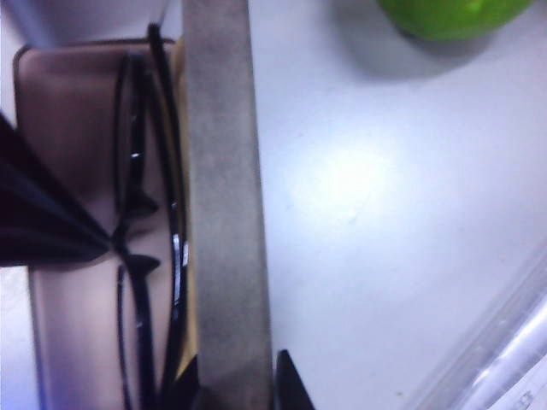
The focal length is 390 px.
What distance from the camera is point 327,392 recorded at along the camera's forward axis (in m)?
0.155

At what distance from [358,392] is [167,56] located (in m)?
0.159

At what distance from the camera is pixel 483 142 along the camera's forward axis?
0.172 m

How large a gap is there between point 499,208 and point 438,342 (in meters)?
0.063

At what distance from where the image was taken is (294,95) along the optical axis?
0.168 metres

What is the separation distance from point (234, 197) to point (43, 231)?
82 millimetres

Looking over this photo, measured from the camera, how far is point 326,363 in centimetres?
15.7

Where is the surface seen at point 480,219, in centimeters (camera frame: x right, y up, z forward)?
(8.7, -0.7, 16.7)

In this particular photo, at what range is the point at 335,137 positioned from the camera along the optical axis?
16.7cm

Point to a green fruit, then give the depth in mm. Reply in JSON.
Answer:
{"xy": [453, 17], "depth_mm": 144}

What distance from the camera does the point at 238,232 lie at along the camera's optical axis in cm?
8.2

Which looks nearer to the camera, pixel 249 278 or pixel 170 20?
pixel 249 278

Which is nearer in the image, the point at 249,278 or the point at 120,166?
the point at 249,278

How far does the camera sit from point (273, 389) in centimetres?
8.2

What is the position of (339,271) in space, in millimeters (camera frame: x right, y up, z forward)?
(25, -28, 161)

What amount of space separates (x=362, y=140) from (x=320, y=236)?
4.5 centimetres

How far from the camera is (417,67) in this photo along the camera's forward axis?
0.174 metres

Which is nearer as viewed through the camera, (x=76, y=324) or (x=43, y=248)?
(x=43, y=248)
